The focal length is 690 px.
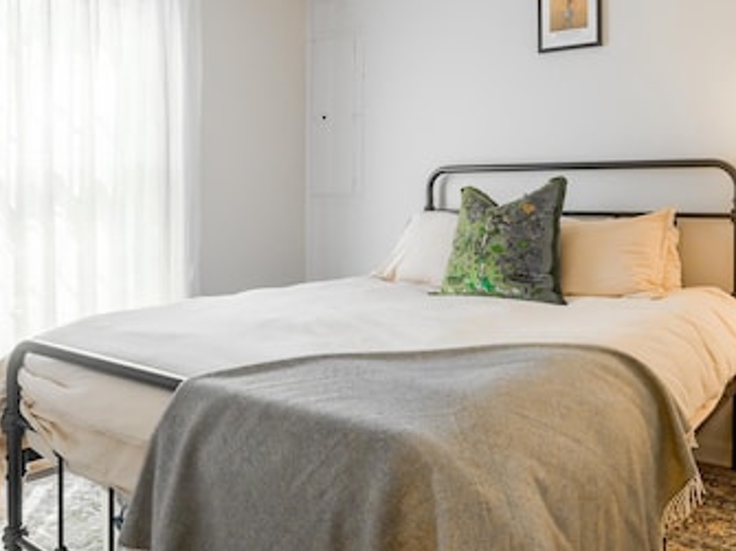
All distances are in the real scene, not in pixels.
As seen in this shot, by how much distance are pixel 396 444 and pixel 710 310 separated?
173 cm

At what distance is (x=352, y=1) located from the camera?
4.02m

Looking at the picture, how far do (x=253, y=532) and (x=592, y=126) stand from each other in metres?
2.54

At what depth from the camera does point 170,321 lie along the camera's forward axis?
2128 millimetres

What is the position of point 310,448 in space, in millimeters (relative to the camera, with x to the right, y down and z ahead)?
(-92, 286, 1213)

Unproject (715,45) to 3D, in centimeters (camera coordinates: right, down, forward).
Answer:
(149, -99, 277)

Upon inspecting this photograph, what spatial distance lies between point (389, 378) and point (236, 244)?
8.84 feet

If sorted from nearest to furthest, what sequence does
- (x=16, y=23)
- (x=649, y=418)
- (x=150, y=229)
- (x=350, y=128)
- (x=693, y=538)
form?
(x=649, y=418) → (x=693, y=538) → (x=16, y=23) → (x=150, y=229) → (x=350, y=128)

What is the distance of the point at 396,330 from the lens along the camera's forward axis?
78.6 inches

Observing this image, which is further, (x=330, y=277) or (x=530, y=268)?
(x=330, y=277)

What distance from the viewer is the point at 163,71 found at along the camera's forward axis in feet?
11.2

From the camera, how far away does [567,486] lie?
1.21m

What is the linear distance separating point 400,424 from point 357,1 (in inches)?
134

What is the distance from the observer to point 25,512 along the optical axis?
2686mm

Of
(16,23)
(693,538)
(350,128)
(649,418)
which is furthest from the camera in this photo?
(350,128)

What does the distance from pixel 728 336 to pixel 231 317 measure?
5.46 ft

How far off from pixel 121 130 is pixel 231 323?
163 cm

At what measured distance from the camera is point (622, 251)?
2.63 m

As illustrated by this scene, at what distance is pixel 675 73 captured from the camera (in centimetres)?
288

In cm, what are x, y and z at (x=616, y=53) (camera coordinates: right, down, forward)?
(116, -104, 304)

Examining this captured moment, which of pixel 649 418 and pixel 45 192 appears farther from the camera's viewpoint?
pixel 45 192

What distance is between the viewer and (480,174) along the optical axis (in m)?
3.58

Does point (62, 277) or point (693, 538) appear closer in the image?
point (693, 538)
